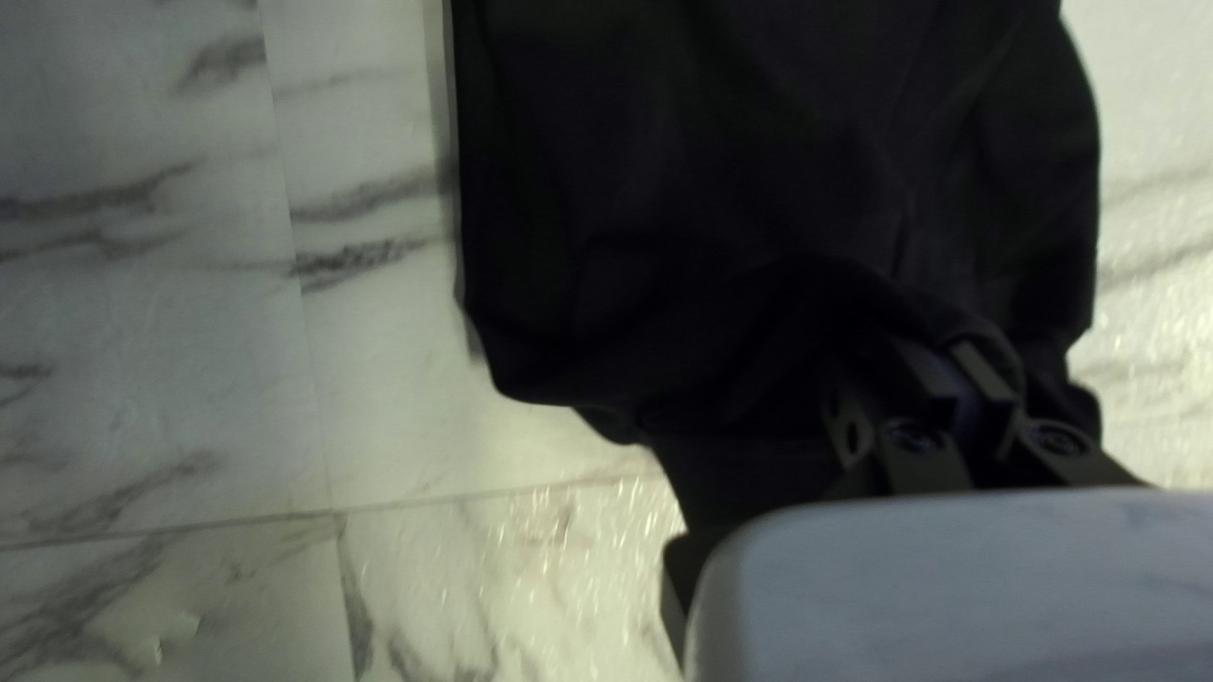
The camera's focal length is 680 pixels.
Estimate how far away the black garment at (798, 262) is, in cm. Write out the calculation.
Physical size ≈ 25.3 cm
Endpoints: (463, 262), (1093, 262)
Size in the image = 1093 − 463 = 630 px
Distance = focal length × physical size ÷ size in the image = 680 × 25.3 ÷ 630 = 27.3 cm
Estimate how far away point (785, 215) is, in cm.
25.3
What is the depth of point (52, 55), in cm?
22.9
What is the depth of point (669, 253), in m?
0.251
